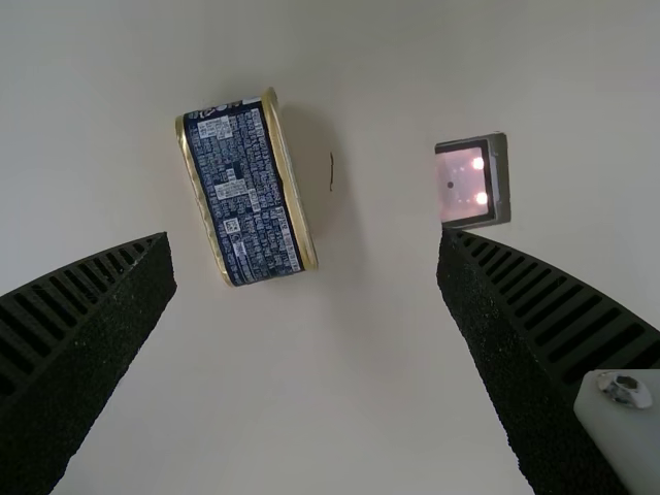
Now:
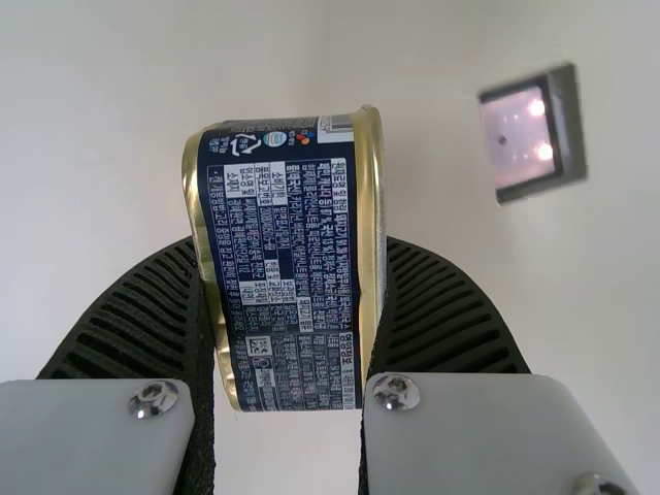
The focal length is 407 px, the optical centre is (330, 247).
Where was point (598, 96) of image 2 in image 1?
[522, 161]
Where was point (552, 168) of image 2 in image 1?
[486, 210]
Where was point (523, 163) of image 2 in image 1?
[464, 204]
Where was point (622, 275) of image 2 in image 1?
hidden
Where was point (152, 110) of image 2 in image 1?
hidden
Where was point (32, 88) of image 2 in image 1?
[79, 91]
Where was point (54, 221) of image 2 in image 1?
[73, 203]
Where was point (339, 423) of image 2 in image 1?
[296, 411]
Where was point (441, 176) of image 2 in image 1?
[401, 206]
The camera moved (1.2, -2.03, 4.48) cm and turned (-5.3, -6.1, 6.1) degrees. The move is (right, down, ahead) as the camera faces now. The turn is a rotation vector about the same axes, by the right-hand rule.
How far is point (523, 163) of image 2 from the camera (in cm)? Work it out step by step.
Match in image 1: (464, 204)
Lens distortion: small
With the camera's turn undone = (464, 204) rotated by (5.3, 6.1, -6.1) degrees = (509, 146)
Disparity in y = 146 − 163 = -17 px
Pixels from centre = 146 − 247 = -101 px
Depth = (focal length × move down − pixels from centre × move ahead) / disparity = (407 × (-2.03) − (-101) × 4.48) / (-17) = (-826.21 − (-452.48)) / (-17) = -373.73 / (-17) = 22.0 cm
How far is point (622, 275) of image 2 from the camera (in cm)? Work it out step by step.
Match in image 1: hidden, so can't triangulate
Depth ≈ 23.6 cm
